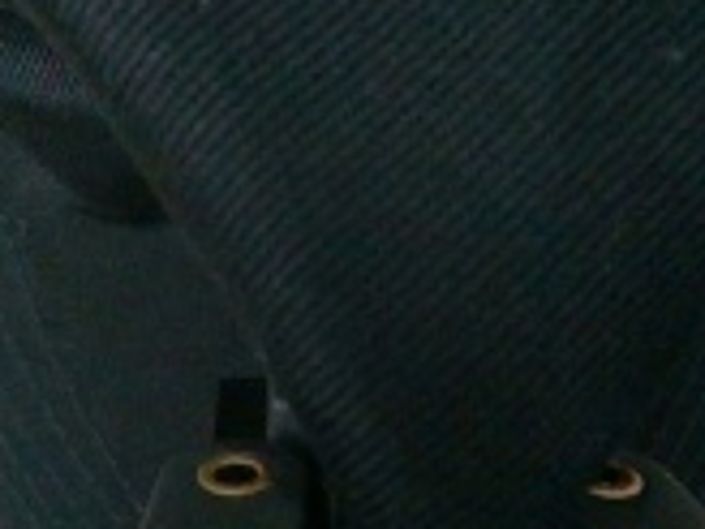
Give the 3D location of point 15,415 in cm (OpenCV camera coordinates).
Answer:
(-6.2, 2.8, 16.7)

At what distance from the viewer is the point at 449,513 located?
0.242 feet

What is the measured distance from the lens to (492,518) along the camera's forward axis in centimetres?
7.4

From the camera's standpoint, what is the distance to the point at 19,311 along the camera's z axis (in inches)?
6.61

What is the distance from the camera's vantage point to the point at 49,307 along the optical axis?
0.552 ft

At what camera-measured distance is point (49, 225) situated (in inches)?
6.63

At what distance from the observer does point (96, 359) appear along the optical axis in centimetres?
16.8

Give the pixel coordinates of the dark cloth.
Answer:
[479, 113]

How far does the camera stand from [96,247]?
0.553 feet

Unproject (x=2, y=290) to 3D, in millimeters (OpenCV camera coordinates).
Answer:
(-65, 5, 168)

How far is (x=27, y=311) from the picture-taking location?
6.62 inches
